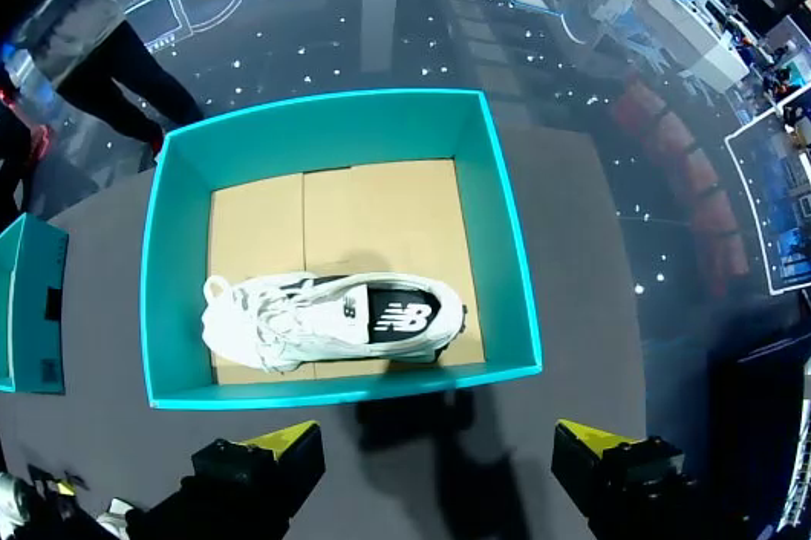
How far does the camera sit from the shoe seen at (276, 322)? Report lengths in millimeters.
Its depth is about 287mm.
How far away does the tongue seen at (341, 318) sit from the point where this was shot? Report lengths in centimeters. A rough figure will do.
28cm from the camera.
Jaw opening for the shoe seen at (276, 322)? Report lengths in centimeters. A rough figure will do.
roughly 7cm
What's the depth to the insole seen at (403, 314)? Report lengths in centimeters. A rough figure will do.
Around 34cm.
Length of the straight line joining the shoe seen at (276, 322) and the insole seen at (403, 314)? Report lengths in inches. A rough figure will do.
Looks like 5in.
